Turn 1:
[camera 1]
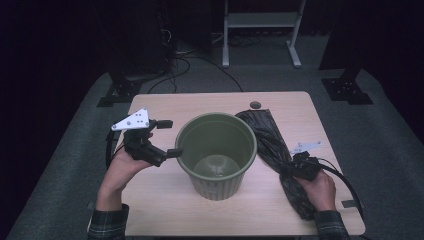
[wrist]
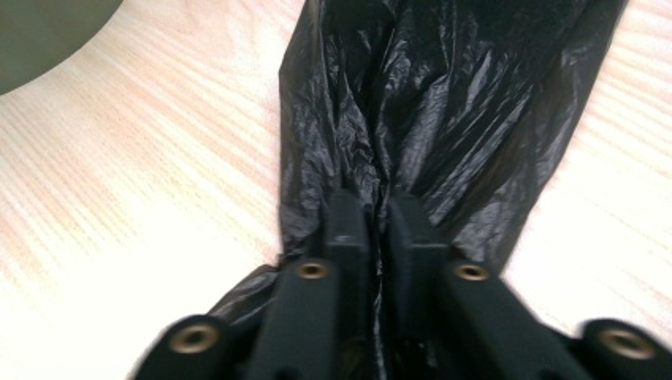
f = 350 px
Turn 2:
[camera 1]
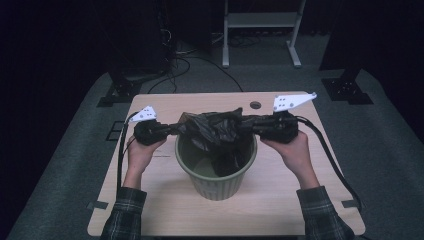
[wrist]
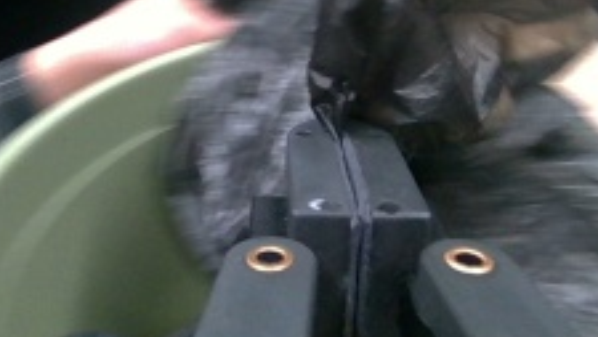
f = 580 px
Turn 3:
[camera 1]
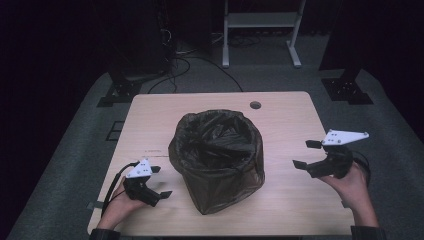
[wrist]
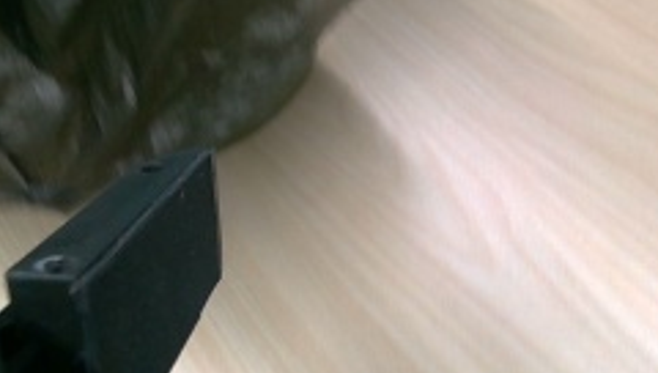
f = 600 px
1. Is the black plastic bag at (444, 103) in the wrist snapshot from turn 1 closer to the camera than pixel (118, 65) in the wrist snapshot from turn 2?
yes
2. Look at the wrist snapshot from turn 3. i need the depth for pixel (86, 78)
around 21.0 cm
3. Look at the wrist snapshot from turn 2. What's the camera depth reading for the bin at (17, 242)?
around 20.8 cm
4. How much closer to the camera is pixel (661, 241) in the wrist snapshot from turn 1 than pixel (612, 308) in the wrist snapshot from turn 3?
11.6 cm
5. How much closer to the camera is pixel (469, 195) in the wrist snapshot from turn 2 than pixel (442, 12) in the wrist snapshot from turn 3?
18.4 cm
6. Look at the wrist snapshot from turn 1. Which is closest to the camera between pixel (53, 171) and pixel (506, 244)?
pixel (506, 244)
